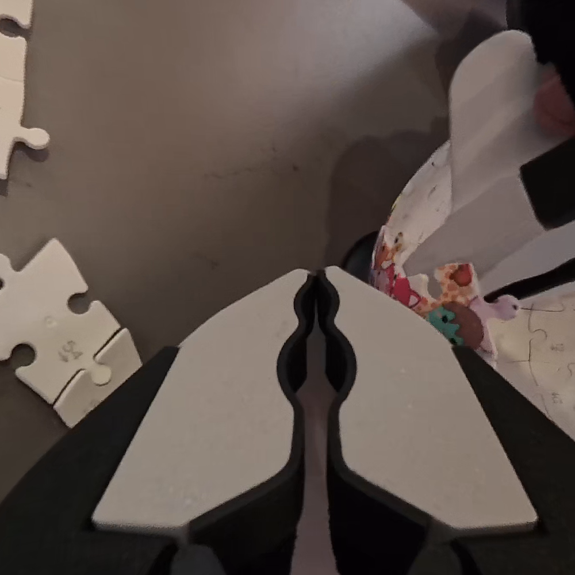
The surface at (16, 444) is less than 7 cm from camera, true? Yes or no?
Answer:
no
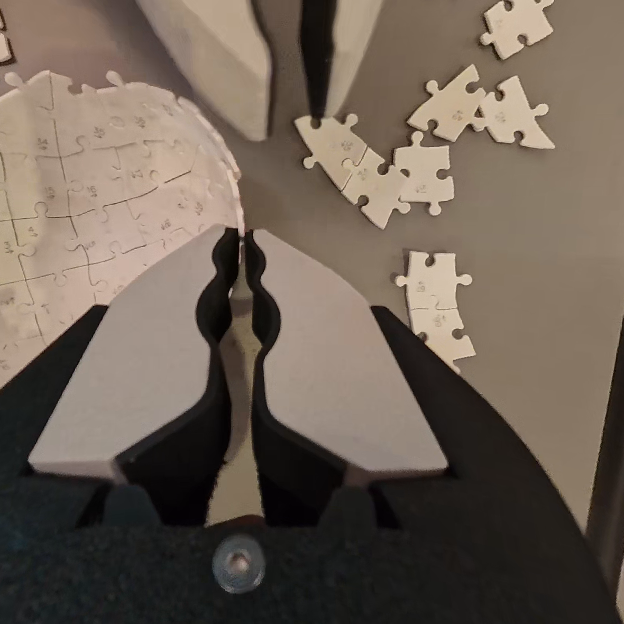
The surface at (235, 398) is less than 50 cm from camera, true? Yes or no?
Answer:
yes
